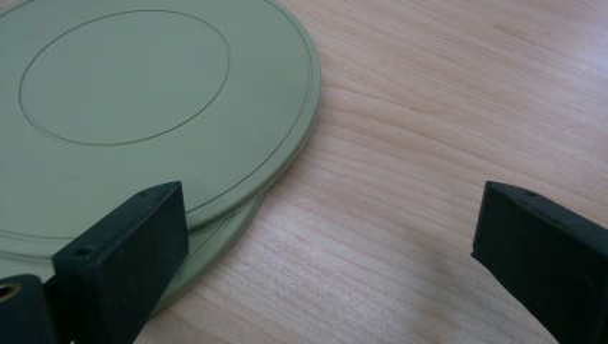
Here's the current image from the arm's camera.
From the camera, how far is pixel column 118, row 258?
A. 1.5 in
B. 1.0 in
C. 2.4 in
C
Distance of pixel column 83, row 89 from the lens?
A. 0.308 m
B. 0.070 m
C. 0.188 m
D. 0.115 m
D
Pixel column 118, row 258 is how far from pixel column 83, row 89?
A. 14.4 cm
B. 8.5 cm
B
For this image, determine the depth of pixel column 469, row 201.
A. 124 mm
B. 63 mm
A
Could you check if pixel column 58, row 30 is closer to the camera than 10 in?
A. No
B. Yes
B
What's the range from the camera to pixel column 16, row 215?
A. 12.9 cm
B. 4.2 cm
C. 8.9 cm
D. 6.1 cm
C
